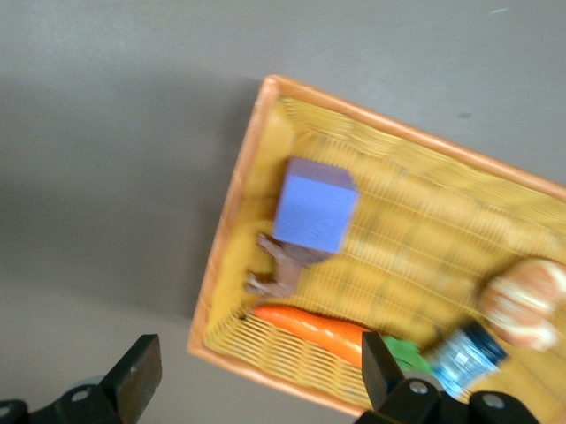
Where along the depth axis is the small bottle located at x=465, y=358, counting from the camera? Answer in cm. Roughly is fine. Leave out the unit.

35

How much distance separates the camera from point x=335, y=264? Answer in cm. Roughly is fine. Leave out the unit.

37

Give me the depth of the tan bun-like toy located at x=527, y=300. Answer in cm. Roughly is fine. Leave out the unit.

32

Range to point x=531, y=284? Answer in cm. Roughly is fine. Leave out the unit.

32

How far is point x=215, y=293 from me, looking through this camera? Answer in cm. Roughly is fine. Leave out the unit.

33

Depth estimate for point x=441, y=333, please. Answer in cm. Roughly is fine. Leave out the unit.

39

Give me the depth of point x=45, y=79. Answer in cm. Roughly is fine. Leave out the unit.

35

